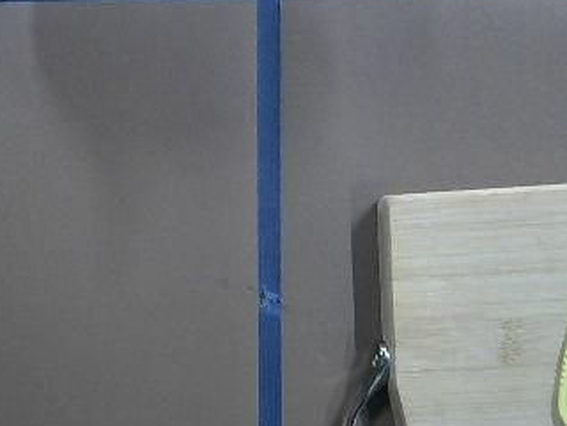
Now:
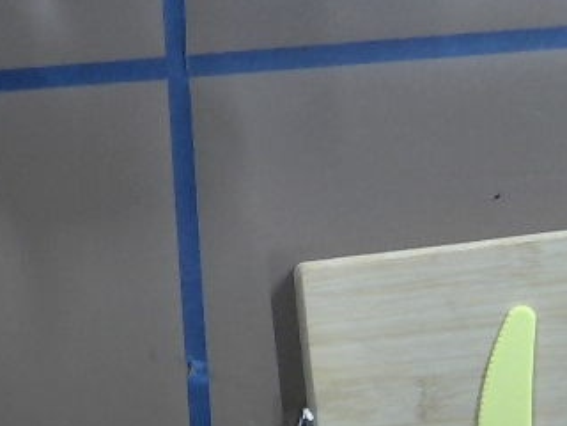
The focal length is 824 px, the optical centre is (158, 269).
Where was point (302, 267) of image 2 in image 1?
[388, 199]
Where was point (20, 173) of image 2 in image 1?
[98, 86]
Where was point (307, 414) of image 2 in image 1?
[383, 351]
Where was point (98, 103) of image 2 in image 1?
[183, 17]
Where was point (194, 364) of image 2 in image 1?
[266, 295]
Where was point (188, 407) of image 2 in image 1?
[259, 339]
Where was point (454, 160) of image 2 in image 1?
[551, 98]
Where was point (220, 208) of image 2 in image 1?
[304, 134]
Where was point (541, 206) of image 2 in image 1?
out of view
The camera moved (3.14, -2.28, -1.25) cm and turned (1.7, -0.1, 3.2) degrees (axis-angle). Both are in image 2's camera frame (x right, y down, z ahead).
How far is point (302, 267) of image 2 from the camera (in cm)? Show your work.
In image 1: (388, 199)
Lens distortion: small
Without the rotation = (388, 199) rotated by (-1.7, 0.1, -3.2) degrees = (385, 211)
Parallax in x = 385 - 302 = 83 px
Pixels from centre = 385 - 158 = 227 px
Depth = (focal length · move right - pixels from centre · move ahead) / parallax = (824 · 3.14 - 227 · (-1.25)) / 83 = (2587.36 - (-283.75)) / 83 = 2871.11 / 83 = 34.6 cm
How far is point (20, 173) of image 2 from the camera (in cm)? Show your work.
In image 1: (98, 86)
Lens distortion: small
Without the rotation = (98, 86) rotated by (-1.7, 0.1, -3.2) degrees = (90, 115)
Parallax in x = 90 - 20 = 70 px
Pixels from centre = 90 - 158 = -68 px
Depth = (focal length · move right - pixels from centre · move ahead) / parallax = (824 · 3.14 - (-68) · (-1.25)) / 70 = (2587.36 - 85) / 70 = 2502.36 / 70 = 35.7 cm
